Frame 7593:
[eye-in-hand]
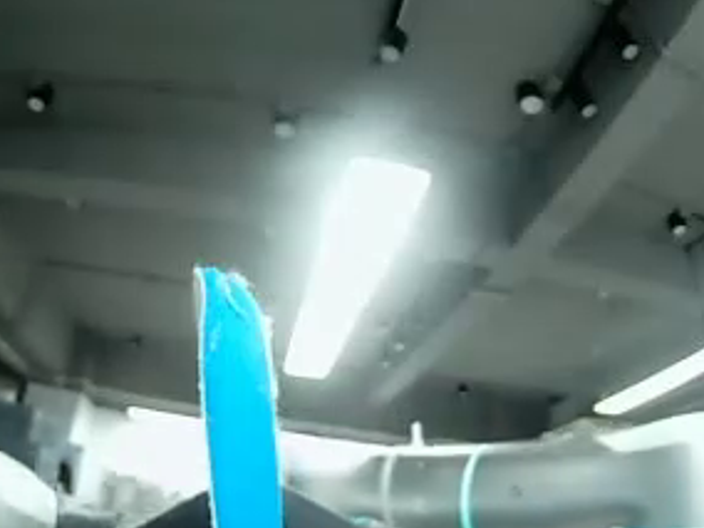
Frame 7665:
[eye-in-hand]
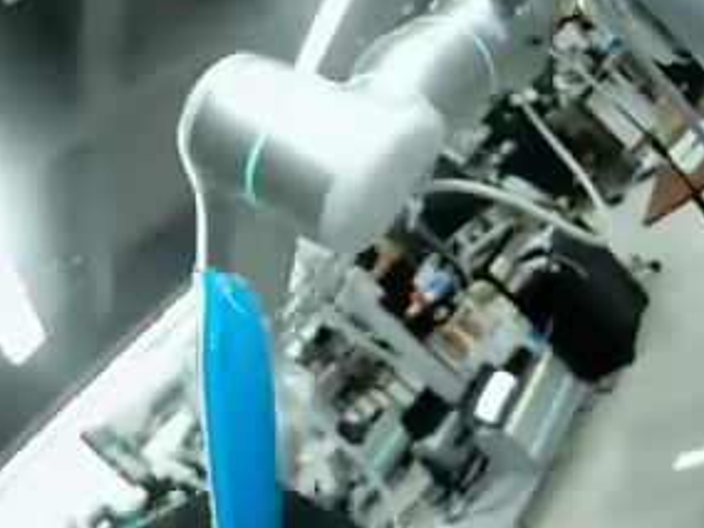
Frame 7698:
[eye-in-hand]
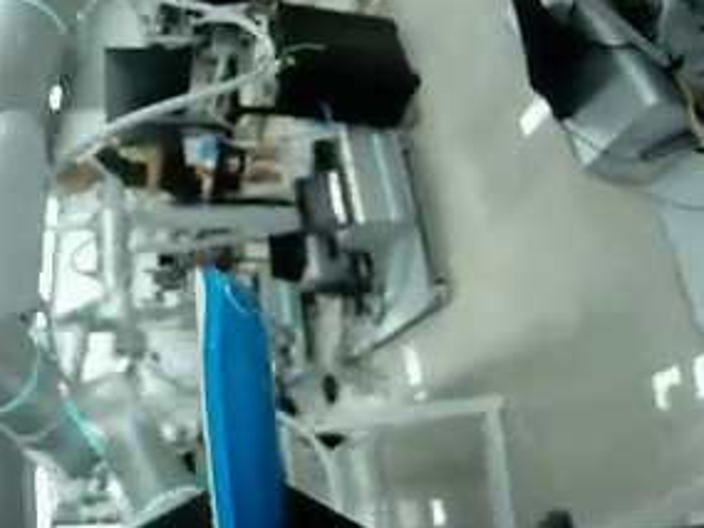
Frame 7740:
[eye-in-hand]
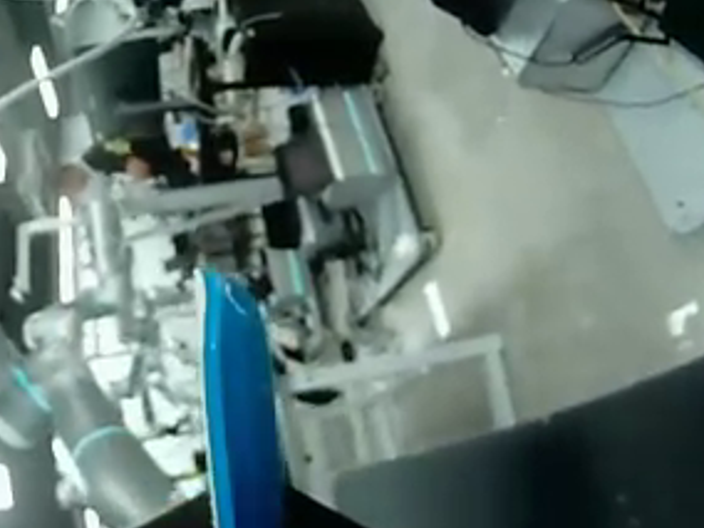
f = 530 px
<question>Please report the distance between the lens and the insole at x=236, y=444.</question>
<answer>0.09 m</answer>
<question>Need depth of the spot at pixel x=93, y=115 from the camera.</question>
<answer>1.93 m</answer>
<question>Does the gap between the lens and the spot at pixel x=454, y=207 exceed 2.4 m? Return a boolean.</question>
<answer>False</answer>
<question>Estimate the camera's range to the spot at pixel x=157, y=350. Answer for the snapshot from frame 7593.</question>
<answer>4.24 m</answer>
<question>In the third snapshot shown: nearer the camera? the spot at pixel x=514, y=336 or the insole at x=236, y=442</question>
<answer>The insole at x=236, y=442</answer>
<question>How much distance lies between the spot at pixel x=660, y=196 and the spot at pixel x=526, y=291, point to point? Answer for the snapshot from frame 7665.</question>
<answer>1.07 m</answer>
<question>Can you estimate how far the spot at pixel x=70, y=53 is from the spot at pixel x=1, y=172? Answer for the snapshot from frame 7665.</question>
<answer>0.83 m</answer>
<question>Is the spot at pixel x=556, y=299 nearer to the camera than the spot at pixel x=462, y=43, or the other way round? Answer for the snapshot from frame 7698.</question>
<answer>The spot at pixel x=556, y=299</answer>
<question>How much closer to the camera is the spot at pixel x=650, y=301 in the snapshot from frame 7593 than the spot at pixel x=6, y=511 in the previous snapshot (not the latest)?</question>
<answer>1.17 m</answer>
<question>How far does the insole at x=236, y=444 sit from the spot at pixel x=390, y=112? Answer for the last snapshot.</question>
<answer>2.04 m</answer>
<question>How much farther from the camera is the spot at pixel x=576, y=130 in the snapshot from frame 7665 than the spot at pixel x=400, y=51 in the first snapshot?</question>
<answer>1.93 m</answer>
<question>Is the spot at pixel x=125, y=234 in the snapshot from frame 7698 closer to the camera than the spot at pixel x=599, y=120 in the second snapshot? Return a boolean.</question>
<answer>True</answer>
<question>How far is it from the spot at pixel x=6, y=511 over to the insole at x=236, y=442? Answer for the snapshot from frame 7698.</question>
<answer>6.02 m</answer>
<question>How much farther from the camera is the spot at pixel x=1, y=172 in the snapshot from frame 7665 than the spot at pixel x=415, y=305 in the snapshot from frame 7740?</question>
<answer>0.40 m</answer>
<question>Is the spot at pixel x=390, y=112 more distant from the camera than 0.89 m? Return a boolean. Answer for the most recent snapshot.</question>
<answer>True</answer>
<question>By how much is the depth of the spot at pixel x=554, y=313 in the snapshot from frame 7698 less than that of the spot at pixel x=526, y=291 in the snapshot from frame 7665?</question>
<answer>0.68 m</answer>
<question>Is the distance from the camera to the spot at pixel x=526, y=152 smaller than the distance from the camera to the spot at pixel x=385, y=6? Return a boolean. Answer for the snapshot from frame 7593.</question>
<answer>False</answer>
